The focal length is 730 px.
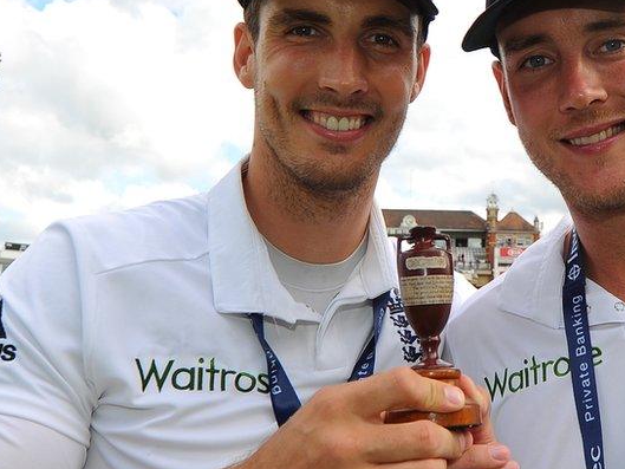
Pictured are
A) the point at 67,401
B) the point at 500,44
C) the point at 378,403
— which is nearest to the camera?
the point at 378,403

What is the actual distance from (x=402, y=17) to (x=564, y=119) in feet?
2.42

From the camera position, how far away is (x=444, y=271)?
2215 millimetres

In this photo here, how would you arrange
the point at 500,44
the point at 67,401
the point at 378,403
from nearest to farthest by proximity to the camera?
1. the point at 378,403
2. the point at 67,401
3. the point at 500,44

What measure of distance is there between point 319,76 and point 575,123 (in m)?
0.99

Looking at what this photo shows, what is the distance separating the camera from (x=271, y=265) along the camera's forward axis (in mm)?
2698

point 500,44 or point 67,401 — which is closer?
point 67,401

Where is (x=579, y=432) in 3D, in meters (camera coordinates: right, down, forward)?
(0.94, 0.70, 2.45)

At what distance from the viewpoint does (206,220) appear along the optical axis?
9.60 ft

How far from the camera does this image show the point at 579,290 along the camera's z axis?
2.71 meters

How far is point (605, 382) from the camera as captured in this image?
2.45m

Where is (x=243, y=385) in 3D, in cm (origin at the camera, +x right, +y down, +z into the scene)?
(-22, 51, 252)

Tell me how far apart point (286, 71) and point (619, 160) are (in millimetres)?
1292

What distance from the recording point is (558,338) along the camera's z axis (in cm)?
265

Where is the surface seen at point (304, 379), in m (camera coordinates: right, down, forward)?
(-0.02, 0.50, 2.56)

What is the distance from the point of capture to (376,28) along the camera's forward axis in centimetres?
275

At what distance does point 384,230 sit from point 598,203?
0.89m

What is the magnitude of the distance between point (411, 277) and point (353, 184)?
2.10 ft

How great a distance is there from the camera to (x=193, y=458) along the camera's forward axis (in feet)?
7.99

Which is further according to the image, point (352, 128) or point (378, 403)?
point (352, 128)

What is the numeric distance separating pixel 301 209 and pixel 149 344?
0.73 metres

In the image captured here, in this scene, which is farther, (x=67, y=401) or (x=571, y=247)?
(x=571, y=247)

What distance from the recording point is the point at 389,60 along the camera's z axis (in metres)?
2.78
